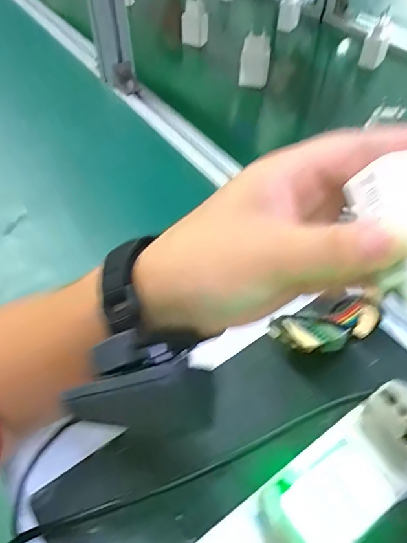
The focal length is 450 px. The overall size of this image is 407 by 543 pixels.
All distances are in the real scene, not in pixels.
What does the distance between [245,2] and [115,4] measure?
1.486 feet

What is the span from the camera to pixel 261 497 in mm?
266

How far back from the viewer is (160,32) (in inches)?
58.63

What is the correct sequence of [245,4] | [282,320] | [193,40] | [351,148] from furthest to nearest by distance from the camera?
[245,4] > [193,40] > [282,320] > [351,148]

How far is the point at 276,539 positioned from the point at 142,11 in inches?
59.10

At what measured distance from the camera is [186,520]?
0.288 meters

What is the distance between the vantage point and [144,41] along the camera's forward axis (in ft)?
4.941

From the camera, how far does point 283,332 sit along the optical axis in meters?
0.335

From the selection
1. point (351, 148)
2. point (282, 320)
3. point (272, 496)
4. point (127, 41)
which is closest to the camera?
point (351, 148)

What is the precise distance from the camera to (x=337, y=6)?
78.4cm

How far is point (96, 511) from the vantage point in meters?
0.281

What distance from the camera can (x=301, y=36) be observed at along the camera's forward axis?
2.651ft

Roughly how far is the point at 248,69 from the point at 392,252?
1.857 feet

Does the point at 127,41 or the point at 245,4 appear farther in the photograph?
the point at 245,4

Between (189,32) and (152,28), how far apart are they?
849mm

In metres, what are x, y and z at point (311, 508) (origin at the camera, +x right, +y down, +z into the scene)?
(0.043, 0.094, 0.181)

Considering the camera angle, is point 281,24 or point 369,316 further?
point 281,24

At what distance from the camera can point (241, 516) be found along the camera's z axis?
10.32 inches

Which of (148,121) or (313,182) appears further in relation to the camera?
(148,121)

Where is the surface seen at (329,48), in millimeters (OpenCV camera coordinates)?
(238, -423, 847)

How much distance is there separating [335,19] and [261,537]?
85.8 cm

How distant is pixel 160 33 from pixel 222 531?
1.570 meters

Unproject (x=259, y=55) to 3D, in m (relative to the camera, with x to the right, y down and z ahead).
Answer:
(0.079, -0.305, 0.628)
